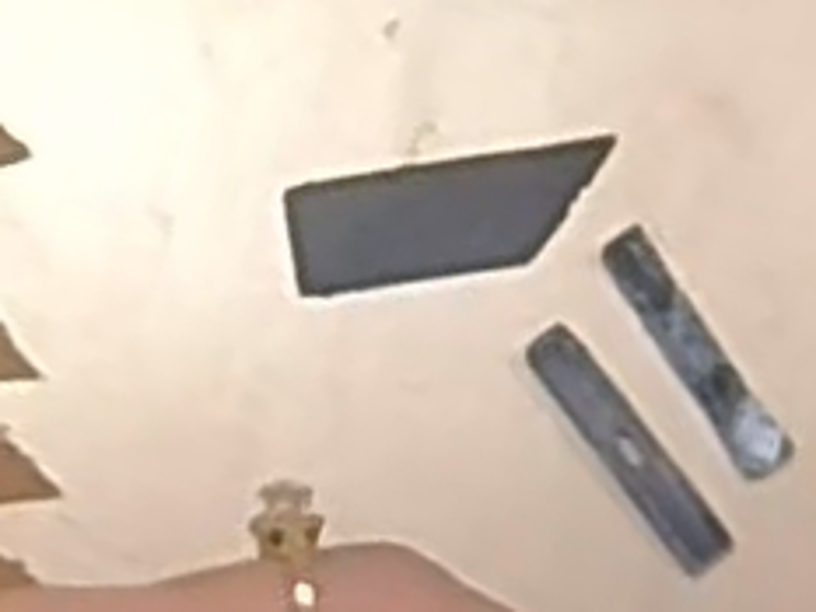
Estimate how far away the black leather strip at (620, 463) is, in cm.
42.6
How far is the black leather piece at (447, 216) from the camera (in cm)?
43.8
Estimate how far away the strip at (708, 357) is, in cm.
42.9
